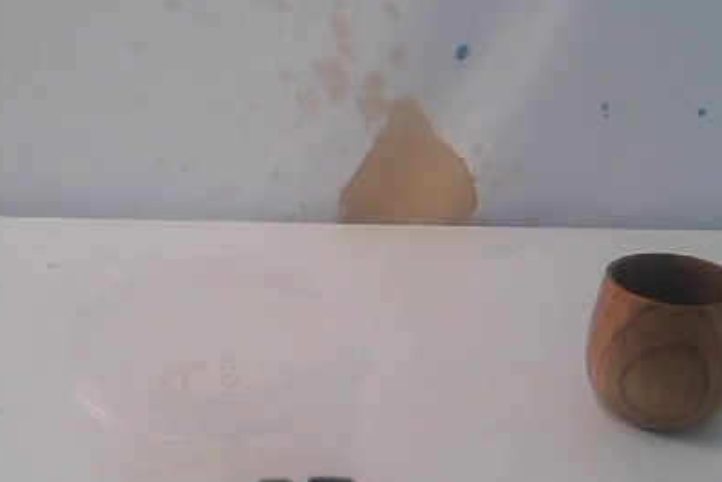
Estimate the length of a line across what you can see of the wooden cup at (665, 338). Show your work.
Physical size ≈ 9.8 cm
Edges: (653, 430), (678, 254)
Size in the image = √((678 - 653)² + (430 - 254)²) = 178 px
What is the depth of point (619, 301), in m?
0.456
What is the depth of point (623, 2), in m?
0.705
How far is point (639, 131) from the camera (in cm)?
74.8
